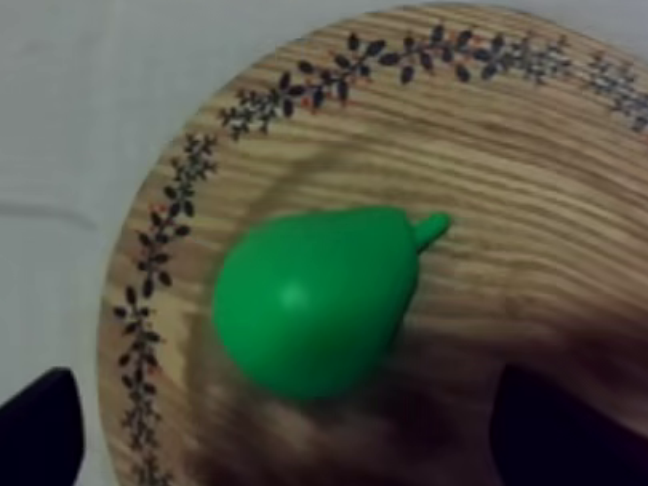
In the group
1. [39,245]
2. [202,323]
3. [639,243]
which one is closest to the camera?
[639,243]

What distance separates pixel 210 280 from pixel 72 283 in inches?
3.80

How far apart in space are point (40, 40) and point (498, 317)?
0.31 meters

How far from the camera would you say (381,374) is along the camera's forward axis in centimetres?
26.8

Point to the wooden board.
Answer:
(586, 208)

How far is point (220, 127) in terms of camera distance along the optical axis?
288 millimetres

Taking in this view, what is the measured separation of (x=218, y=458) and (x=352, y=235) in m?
0.14

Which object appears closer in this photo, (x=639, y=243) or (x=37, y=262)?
(x=639, y=243)

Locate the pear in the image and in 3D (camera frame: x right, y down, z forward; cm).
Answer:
(314,302), at (-0.3, 2.2, 22.3)

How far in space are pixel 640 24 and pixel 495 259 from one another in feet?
0.41

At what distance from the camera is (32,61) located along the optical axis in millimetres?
345

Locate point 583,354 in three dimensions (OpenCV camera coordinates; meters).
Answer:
(0.109, 0.046, 0.240)

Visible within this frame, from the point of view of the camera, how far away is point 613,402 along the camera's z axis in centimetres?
23.4

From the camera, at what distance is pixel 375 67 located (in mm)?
268

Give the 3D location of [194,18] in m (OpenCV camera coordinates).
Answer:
(-0.067, -0.119, 0.308)

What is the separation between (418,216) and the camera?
0.26m

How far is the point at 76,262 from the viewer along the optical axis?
32.9cm

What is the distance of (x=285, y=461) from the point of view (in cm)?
28.1

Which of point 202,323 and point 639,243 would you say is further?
point 202,323
